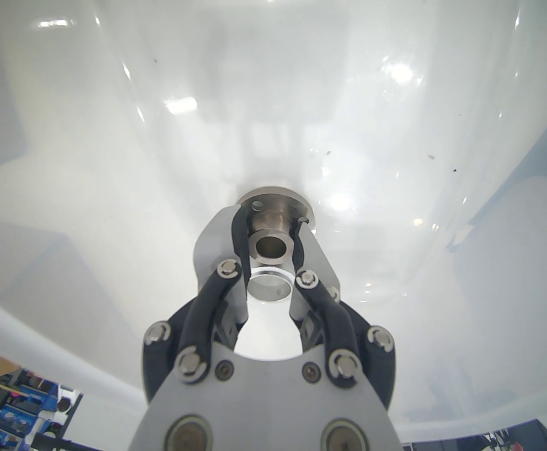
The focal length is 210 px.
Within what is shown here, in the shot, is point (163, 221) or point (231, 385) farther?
point (163, 221)

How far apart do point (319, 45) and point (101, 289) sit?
0.283 meters

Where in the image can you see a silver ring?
(268, 286)

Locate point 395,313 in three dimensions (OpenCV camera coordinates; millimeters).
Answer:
(127, 84, 195)

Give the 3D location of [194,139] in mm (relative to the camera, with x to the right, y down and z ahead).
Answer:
(-39, -48, 108)

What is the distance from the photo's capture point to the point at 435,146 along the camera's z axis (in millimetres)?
97

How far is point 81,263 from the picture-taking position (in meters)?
0.187

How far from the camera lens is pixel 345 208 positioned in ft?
0.413

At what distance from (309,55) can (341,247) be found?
114 millimetres

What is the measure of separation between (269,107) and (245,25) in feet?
0.103

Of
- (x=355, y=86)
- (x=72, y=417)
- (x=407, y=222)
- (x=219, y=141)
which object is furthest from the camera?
(x=72, y=417)

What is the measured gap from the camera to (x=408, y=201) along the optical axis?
118 mm

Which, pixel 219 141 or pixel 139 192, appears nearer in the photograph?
pixel 219 141

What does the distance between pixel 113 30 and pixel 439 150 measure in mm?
162

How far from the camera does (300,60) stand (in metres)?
0.083

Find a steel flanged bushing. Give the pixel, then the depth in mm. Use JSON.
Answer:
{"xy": [273, 209], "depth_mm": 128}

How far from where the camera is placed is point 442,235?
0.429ft

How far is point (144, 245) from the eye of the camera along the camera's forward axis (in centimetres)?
16.6

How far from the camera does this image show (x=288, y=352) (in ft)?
0.914
